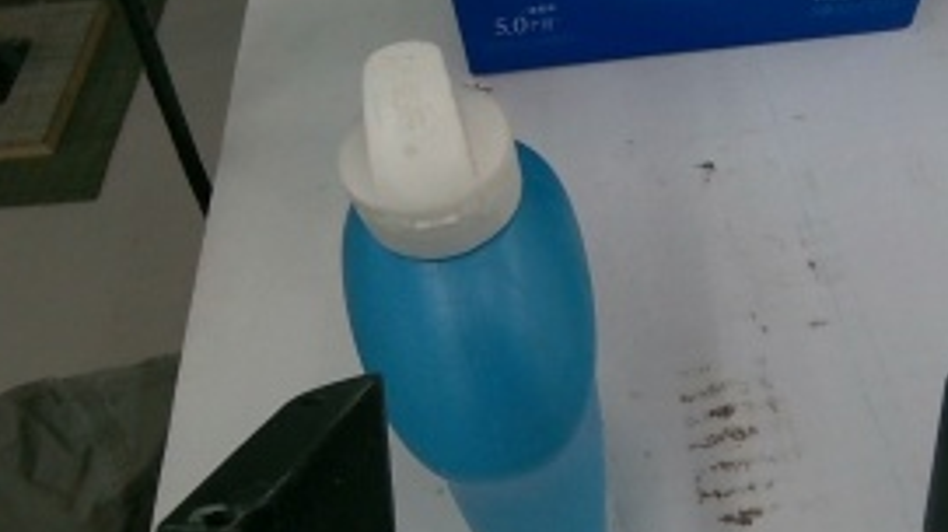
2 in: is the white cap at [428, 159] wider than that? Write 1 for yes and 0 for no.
0
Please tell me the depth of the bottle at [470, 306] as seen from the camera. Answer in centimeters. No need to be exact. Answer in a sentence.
The distance between the lens and the bottle at [470, 306] is 15 cm.
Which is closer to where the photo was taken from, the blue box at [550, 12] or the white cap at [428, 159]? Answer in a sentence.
Out of the blue box at [550, 12] and the white cap at [428, 159], closest to the camera is the white cap.
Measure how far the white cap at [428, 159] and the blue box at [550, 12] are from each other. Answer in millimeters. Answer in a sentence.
Going straight from the white cap at [428, 159] to the blue box at [550, 12] covers 301 mm.
